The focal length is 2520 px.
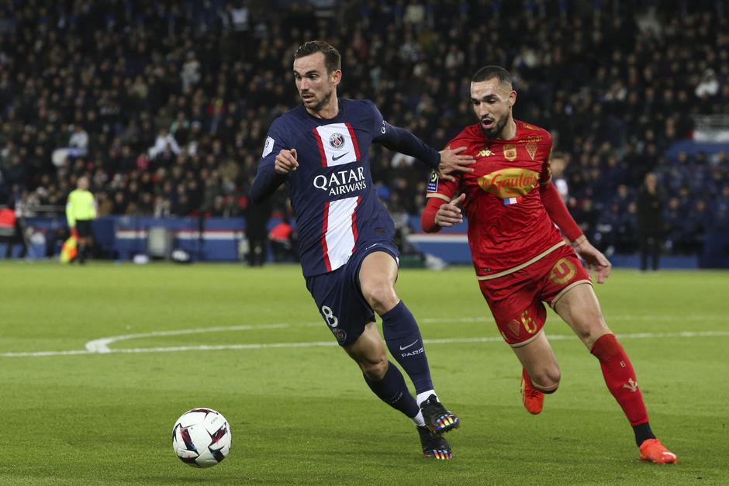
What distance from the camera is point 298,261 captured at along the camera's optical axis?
2552 inches

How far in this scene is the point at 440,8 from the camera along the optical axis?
74875 millimetres

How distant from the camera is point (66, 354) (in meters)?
22.9

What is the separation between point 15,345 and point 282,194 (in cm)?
4171

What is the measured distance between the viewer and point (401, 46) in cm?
7375

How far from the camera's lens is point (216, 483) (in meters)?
11.5

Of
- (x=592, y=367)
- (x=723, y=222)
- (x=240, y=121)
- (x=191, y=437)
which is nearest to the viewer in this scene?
(x=191, y=437)

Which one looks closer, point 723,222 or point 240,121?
point 723,222

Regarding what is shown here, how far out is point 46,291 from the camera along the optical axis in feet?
134

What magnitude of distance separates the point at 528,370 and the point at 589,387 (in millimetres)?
4226

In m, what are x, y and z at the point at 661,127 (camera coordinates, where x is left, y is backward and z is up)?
(-7.36, -62.41, 2.87)

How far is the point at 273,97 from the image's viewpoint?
241 ft

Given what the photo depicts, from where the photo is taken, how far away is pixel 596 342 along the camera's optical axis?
531 inches

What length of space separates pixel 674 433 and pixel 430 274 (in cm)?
3861

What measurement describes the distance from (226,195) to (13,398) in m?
49.8

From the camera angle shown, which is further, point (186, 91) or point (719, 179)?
point (186, 91)

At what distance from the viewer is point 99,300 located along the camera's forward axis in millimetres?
36750

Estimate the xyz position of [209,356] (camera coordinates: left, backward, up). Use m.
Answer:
(1.40, -22.73, -1.03)

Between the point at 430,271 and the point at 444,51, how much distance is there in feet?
54.9

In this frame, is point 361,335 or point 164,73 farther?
point 164,73

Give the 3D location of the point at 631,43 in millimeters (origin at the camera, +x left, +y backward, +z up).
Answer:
(-7060, -66500, 5267)

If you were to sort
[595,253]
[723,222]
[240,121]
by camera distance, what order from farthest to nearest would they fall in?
[240,121] → [723,222] → [595,253]

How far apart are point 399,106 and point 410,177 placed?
16.8 ft
